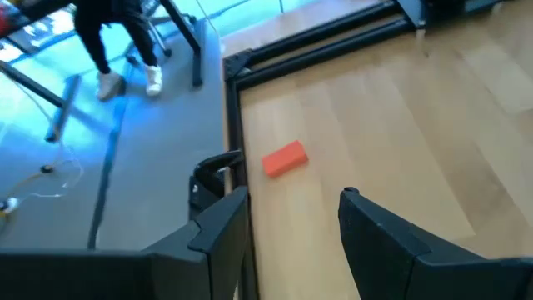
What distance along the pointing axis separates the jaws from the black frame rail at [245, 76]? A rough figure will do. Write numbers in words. sixteen inches
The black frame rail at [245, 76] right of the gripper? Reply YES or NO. NO
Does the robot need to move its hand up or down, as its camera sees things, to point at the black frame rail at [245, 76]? up
